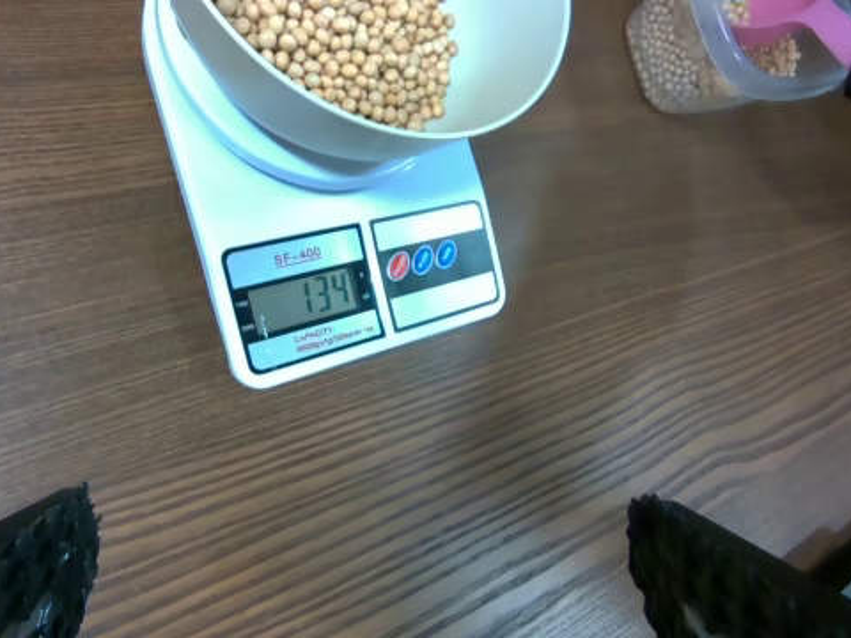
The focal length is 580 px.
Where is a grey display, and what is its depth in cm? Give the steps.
Position in the image: (314, 298)
Edges: (254, 314), (354, 289)
Size in the image = sqrt((354 - 254)**2 + (314 - 289)**2) = 103 px
Actual size ~ 4.8 cm
Depth = focal length * actual size / size in the image = 580 * 4.8 / 103 = 27.0 cm
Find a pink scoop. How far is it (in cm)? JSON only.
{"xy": [850, 41], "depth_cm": 32.1}
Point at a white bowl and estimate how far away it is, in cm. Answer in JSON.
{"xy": [511, 32], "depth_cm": 25.8}
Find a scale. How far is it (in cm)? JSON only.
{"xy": [350, 250], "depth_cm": 27.0}
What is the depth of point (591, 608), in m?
0.325
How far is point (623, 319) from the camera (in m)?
0.368
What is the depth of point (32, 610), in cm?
8.1
